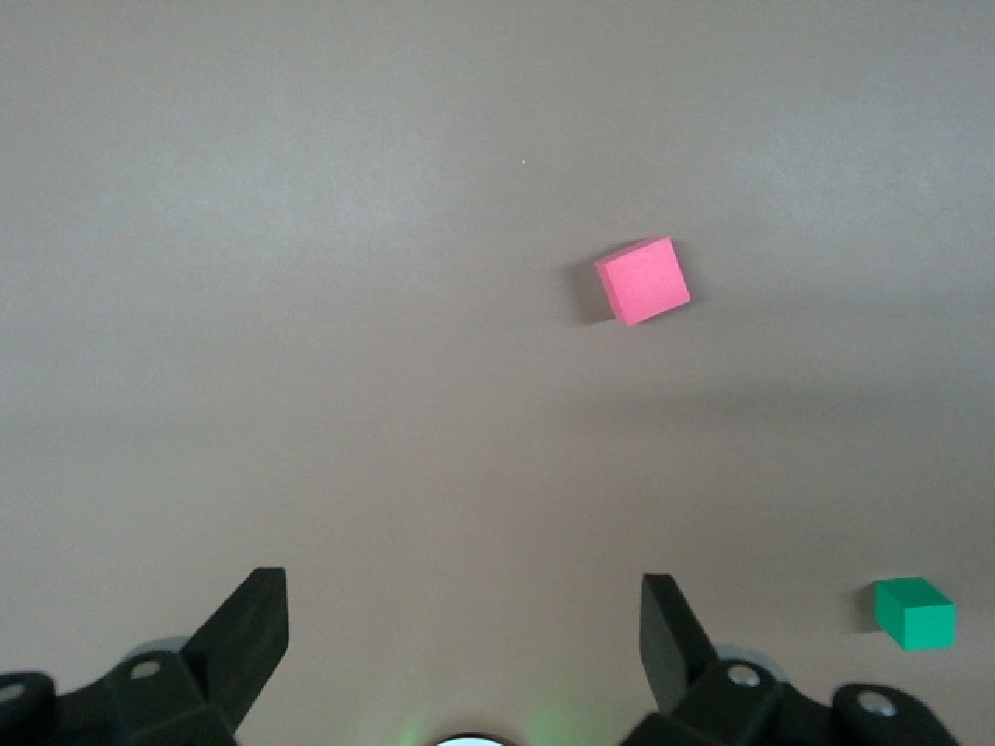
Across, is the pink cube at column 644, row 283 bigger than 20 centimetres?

No.

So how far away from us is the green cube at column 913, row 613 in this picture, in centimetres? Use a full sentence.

The camera sees the green cube at column 913, row 613 at a depth of 59.7 centimetres.

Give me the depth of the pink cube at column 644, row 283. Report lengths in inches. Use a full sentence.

From the viewpoint of this photo, the pink cube at column 644, row 283 is 20.5 inches away.

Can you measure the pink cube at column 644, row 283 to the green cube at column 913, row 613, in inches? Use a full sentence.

The vector from the pink cube at column 644, row 283 to the green cube at column 913, row 613 has a length of 17.1 inches.

